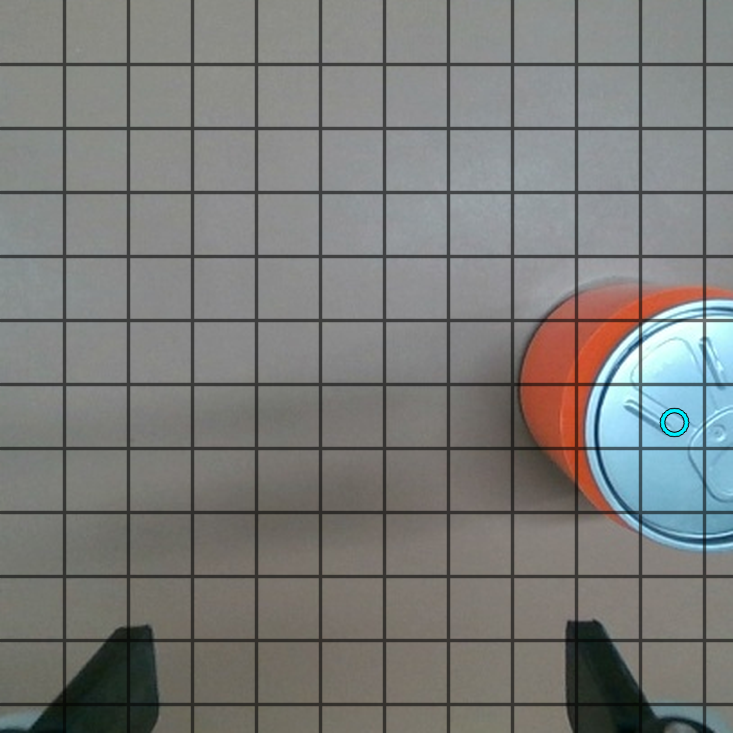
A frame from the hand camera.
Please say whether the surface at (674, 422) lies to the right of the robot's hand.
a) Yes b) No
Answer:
a) Yes
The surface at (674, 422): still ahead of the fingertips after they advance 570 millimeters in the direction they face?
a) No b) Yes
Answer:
a) No
